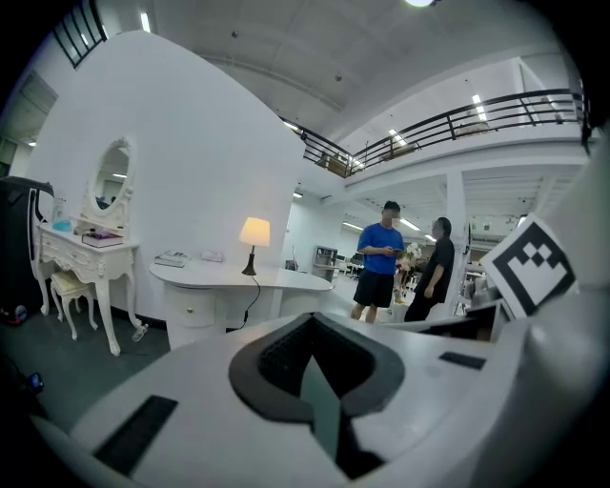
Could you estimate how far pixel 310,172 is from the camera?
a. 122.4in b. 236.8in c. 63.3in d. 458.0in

a

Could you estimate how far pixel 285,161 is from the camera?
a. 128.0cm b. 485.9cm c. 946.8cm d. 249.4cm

a

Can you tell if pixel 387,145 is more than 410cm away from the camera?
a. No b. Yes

a

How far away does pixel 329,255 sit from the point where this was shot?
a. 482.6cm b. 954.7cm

a

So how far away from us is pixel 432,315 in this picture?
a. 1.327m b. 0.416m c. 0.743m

a

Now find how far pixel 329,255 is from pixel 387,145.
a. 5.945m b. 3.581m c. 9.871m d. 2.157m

b

